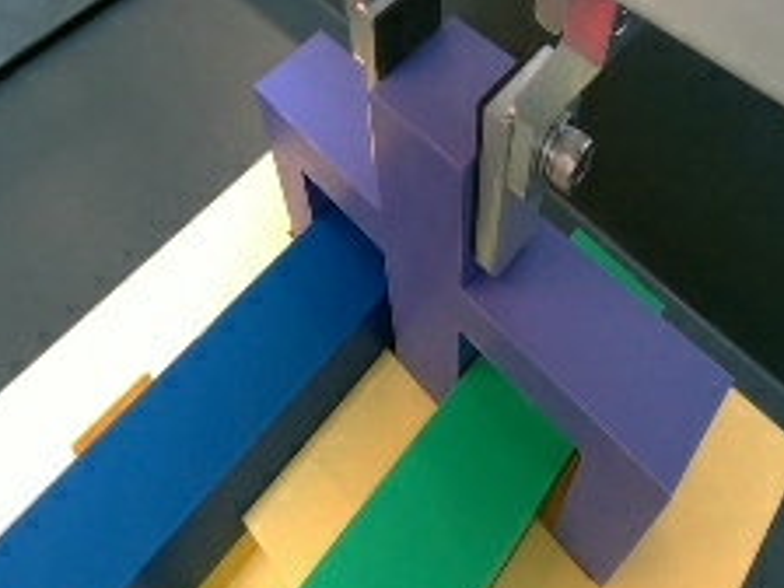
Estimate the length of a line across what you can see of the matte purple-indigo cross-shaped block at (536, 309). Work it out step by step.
Physical size ≈ 15.7 cm
Edge pixels: (315, 36), (677, 482)
Size in pixels = √((677 - 315)² + (482 - 36)²) = 574 px
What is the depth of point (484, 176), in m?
0.122
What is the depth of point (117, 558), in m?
0.156
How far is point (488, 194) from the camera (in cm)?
12.4
